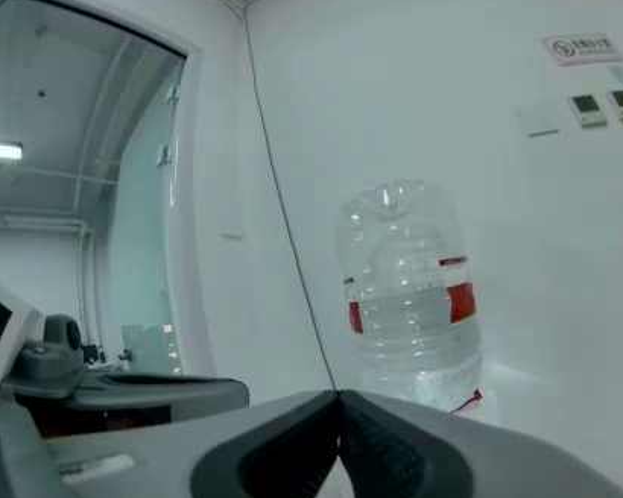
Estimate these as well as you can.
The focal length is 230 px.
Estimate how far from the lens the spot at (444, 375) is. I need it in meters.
0.294m
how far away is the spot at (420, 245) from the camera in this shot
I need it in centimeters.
34.2cm
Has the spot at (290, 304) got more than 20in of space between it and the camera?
yes
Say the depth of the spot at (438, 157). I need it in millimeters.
536mm
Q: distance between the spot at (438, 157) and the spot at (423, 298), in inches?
16.6in
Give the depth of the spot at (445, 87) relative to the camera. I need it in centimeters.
52.7cm
